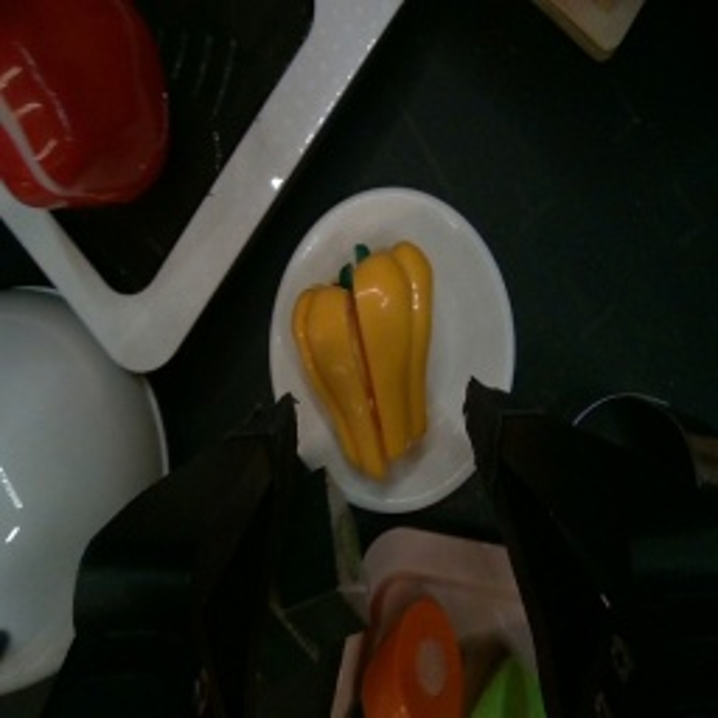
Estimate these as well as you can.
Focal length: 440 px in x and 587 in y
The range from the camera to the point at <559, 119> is 18.8 centimeters.
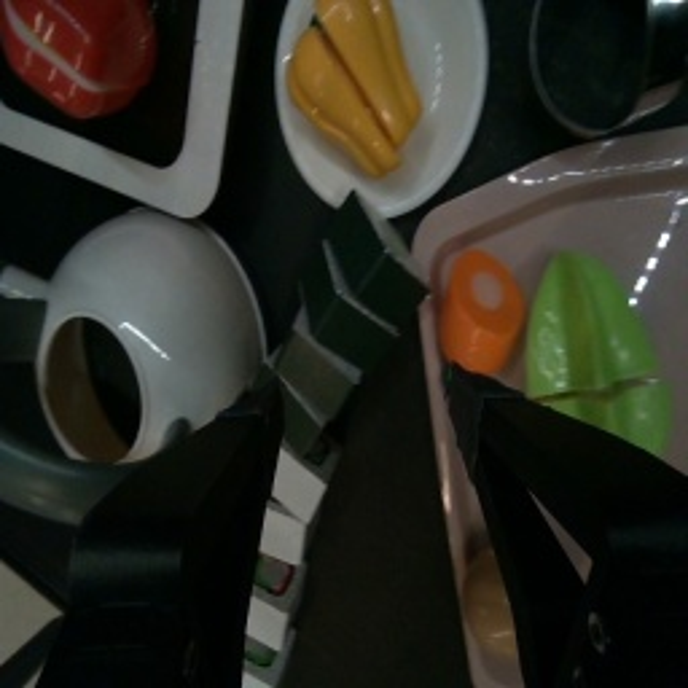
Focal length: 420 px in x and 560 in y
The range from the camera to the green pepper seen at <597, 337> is 18.8 centimeters.
